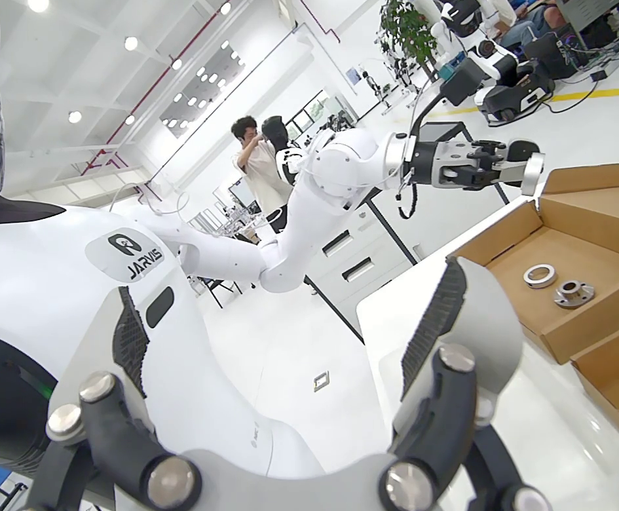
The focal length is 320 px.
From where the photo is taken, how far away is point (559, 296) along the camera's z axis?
0.52 metres

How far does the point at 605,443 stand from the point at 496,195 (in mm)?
937

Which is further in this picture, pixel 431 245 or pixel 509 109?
pixel 509 109

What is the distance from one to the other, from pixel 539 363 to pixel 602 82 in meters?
3.57

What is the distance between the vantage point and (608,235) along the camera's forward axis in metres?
0.52

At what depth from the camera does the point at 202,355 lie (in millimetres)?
387

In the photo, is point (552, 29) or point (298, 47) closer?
point (552, 29)

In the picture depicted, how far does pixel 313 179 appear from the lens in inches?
19.48

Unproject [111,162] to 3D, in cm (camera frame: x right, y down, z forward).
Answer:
(-383.3, -178.5, 594.0)

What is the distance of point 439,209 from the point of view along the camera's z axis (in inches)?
45.00

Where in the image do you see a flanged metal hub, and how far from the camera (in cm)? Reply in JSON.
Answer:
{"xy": [573, 293], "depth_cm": 49.1}

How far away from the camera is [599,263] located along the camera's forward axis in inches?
20.60

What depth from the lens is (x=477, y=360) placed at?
0.08 metres

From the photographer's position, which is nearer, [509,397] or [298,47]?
[509,397]

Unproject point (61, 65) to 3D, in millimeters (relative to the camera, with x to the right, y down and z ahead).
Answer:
(-3202, -2453, 3897)

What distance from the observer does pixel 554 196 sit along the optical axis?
2.153 ft

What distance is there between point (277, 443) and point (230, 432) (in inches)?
4.13

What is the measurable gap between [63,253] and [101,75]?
5737 millimetres
